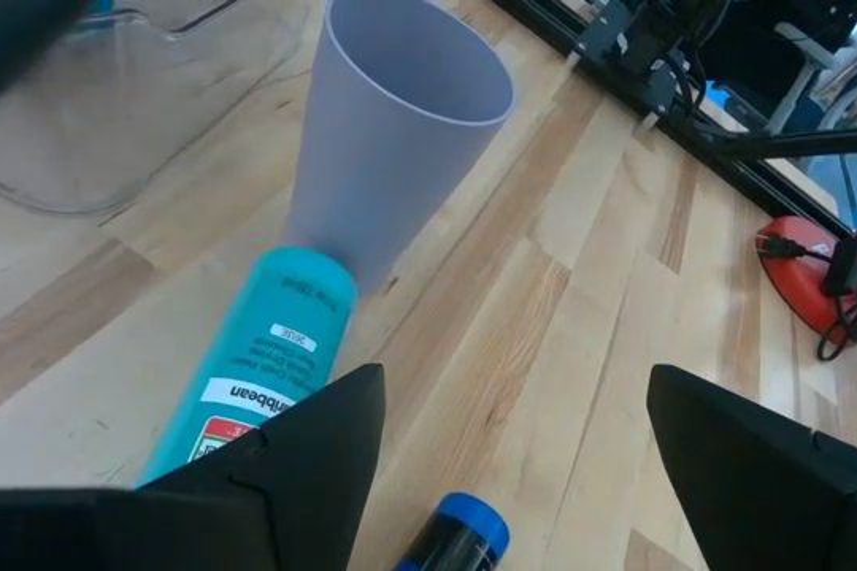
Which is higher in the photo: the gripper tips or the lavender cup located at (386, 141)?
the lavender cup located at (386, 141)

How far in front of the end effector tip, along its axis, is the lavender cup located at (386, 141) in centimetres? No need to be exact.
9

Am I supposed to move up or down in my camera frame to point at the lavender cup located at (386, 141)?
up

